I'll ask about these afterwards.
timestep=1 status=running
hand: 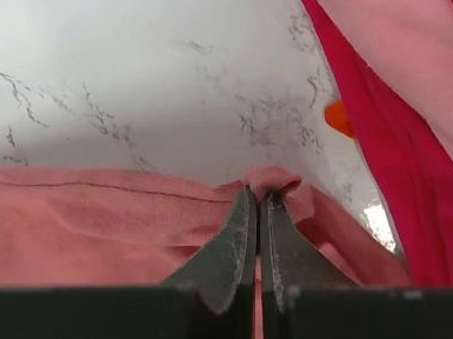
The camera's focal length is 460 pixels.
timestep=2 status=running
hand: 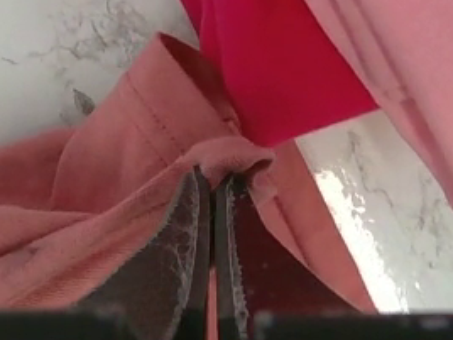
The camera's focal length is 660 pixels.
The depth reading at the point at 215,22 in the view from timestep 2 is 17.4 centimetres.
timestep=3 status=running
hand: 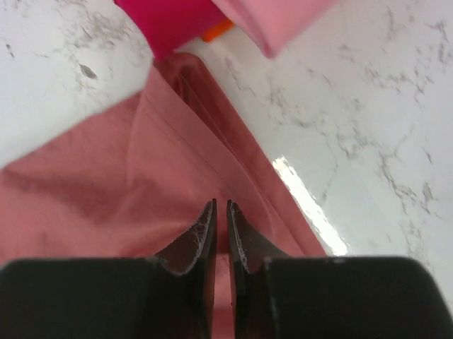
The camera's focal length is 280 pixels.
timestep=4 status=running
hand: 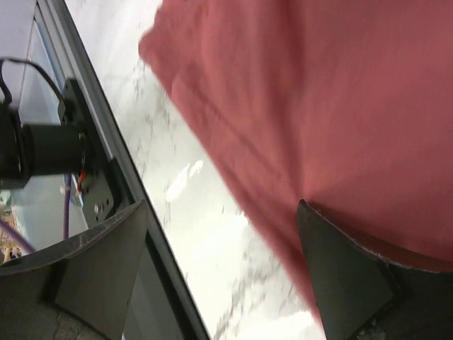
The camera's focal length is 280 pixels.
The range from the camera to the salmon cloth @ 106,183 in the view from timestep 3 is 18.9 centimetres.
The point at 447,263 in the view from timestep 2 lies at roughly 22.8 centimetres from the camera.
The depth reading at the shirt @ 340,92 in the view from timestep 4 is 13.9 centimetres.
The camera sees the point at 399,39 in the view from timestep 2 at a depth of 14.4 centimetres.
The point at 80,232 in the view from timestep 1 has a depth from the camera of 22.0 centimetres.
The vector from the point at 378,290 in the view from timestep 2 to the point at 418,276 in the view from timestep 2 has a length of 1.4 centimetres.
